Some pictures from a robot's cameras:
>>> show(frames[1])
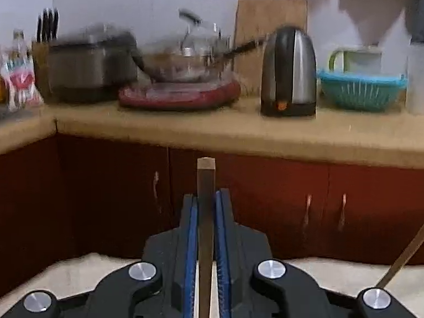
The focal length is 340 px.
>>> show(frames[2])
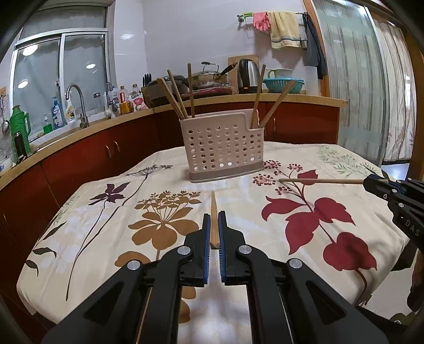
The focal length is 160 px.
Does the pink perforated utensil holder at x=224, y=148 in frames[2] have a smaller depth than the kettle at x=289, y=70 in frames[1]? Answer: Yep.
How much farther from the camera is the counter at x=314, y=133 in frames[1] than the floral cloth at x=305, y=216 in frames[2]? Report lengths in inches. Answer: 18.3 inches.
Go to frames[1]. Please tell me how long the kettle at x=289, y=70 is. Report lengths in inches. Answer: 8.9 inches.
